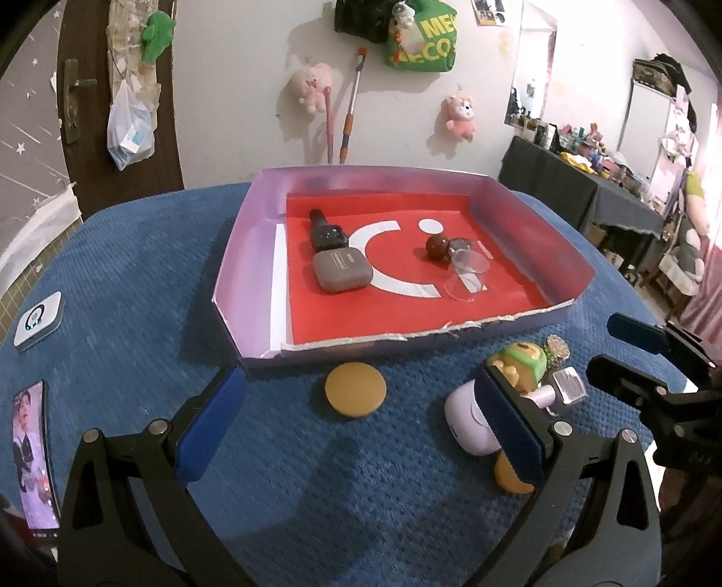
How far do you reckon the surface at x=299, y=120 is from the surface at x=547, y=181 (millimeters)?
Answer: About 1255 mm
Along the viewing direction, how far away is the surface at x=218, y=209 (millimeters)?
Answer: About 350 mm
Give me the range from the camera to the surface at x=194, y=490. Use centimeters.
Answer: About 11.1 cm
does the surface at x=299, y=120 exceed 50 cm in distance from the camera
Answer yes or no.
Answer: Yes
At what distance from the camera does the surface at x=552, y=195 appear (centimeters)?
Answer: About 108.5 cm
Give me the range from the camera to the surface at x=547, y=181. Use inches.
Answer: About 43.2 in
